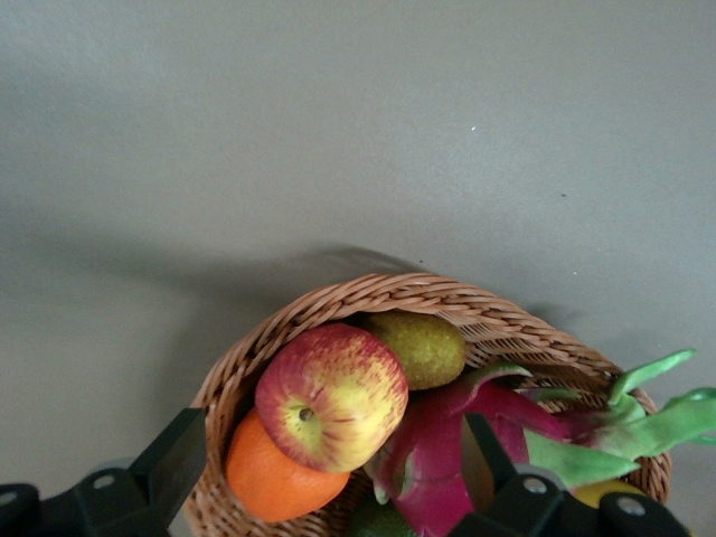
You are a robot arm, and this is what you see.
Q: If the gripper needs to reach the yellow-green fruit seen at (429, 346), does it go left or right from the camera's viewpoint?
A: right
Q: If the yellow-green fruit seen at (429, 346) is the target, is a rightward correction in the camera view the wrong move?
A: no
